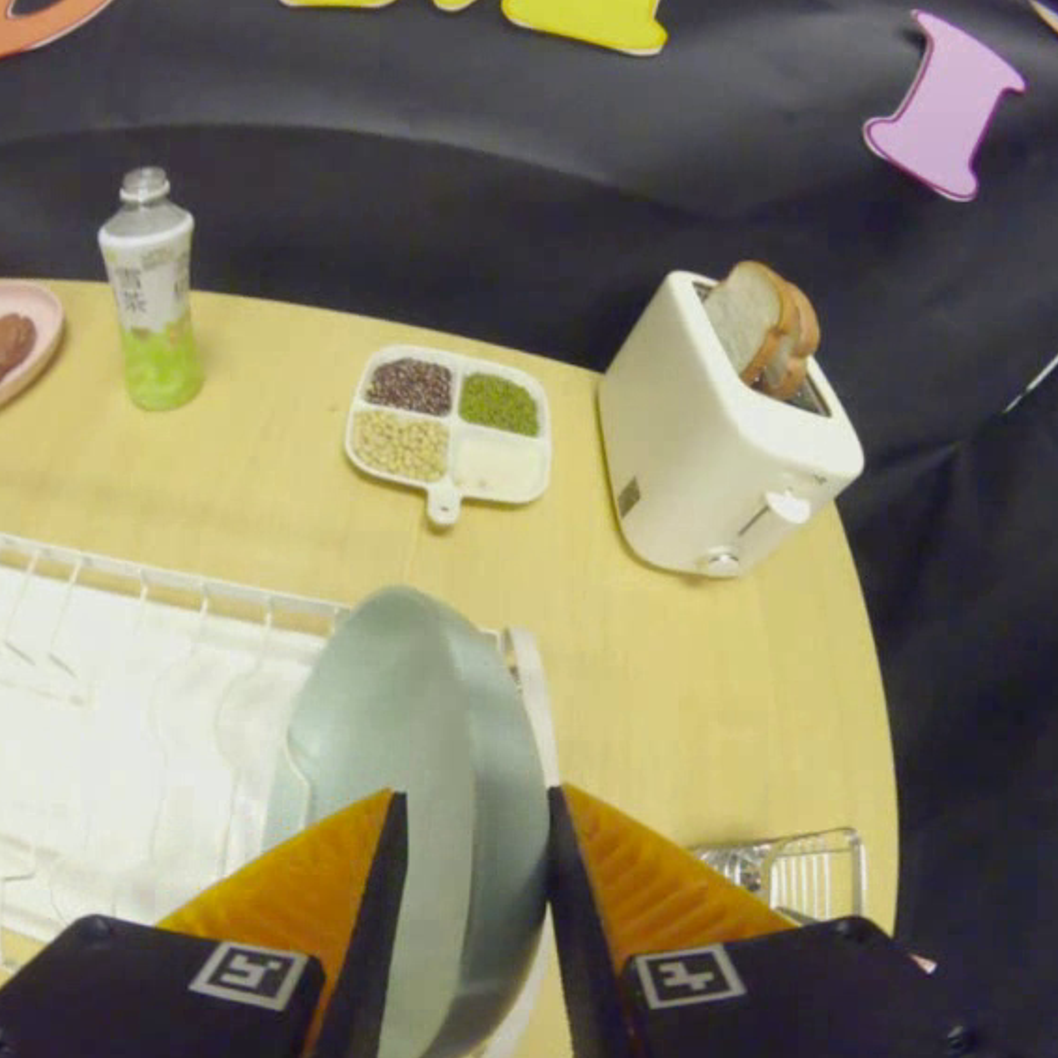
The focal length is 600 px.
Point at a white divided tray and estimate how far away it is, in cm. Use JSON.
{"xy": [451, 423], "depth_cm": 48.7}
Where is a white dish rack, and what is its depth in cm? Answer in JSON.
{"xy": [4, 713], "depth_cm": 26.1}
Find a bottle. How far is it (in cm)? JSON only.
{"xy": [148, 290], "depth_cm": 32.2}
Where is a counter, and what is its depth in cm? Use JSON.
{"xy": [245, 490], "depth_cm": 41.2}
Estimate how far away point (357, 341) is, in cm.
54.1
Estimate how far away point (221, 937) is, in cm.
7.3
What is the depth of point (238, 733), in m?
0.313
